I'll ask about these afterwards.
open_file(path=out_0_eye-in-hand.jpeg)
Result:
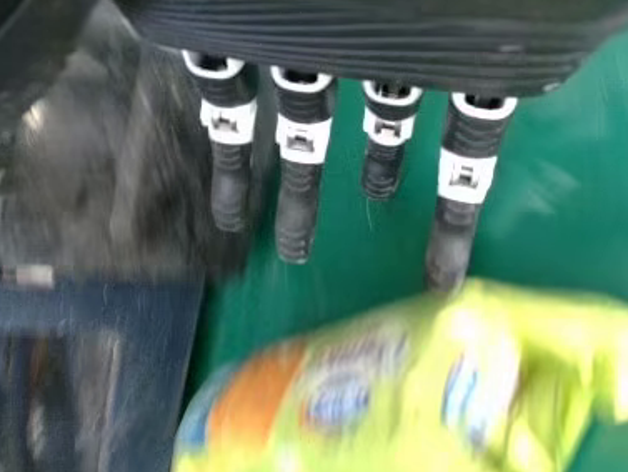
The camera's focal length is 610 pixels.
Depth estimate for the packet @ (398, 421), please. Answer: 10.6 cm
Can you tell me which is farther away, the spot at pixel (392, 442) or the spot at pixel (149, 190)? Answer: The spot at pixel (149, 190)
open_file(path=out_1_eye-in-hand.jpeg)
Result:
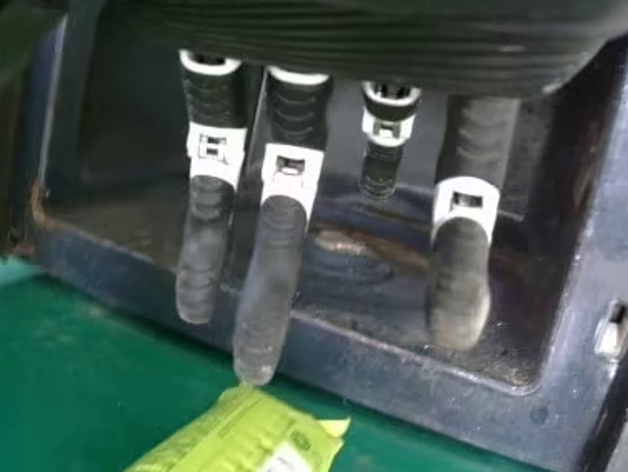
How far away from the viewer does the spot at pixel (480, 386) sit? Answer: 27.3 cm
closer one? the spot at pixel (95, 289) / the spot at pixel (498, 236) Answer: The spot at pixel (95, 289)
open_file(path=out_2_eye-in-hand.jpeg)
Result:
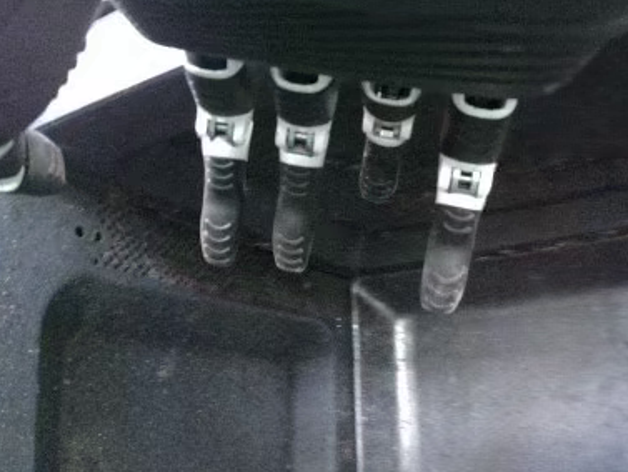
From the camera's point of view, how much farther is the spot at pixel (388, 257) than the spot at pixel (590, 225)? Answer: 6.4 cm
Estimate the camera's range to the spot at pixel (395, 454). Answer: 38.6 cm
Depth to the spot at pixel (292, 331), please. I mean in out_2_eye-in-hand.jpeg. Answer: 35.4 cm
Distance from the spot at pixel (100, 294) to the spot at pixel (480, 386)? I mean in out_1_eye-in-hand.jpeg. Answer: 21.5 cm
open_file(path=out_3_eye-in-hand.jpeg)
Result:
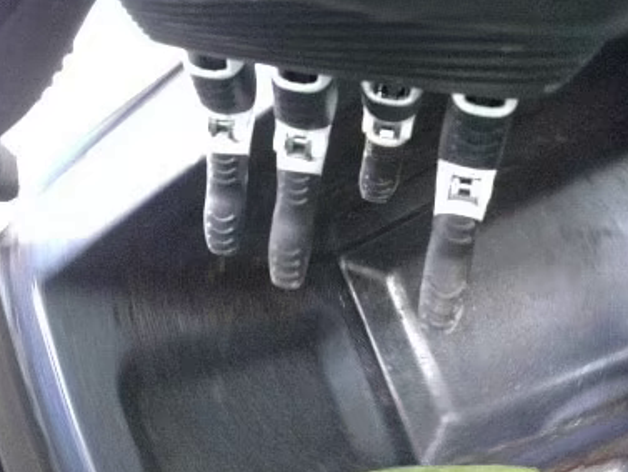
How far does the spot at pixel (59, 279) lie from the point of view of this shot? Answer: 25.4 cm
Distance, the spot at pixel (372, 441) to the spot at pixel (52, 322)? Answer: 25.1 cm
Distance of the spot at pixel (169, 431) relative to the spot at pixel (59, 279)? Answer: 9.4 cm
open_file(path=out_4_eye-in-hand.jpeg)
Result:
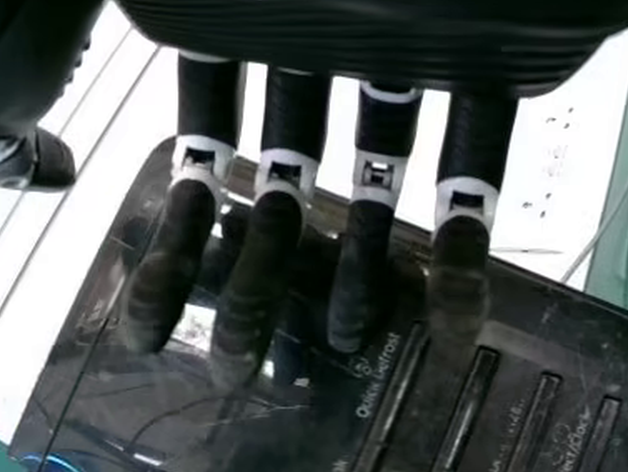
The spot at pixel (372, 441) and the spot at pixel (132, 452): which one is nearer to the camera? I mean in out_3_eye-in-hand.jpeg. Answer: The spot at pixel (132, 452)
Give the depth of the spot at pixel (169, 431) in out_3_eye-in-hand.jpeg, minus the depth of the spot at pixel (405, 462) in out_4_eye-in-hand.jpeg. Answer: 14.7 cm
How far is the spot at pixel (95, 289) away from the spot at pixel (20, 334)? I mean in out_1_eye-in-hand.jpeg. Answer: 5.2 cm
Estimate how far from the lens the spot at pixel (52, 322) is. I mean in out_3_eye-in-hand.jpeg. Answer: 25.1 cm
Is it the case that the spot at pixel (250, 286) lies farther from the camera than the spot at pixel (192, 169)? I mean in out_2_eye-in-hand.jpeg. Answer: Yes
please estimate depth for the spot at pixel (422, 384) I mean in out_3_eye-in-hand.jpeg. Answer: 45.8 cm
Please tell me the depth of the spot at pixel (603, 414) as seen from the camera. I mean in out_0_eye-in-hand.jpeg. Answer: 12.4 cm
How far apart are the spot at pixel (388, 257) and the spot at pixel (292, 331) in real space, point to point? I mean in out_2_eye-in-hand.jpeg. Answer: 8.2 cm
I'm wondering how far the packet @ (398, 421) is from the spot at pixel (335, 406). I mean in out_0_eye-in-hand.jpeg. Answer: 2.0 cm
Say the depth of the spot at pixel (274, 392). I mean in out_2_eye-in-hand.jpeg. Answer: 33.6 cm
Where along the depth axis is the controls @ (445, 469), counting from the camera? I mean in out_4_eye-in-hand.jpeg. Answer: 14.1 cm
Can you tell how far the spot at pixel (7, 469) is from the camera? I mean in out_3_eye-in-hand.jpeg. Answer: 22.3 cm
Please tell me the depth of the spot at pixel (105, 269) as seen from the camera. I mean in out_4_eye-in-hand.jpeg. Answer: 17.1 cm
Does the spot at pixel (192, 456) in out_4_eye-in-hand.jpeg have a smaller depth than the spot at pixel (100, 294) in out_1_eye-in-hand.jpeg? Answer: Yes
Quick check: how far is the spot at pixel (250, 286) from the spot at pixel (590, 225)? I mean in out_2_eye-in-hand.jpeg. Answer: 19.3 cm
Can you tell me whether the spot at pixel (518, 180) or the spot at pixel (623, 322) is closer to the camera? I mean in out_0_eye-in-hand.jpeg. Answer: The spot at pixel (623, 322)
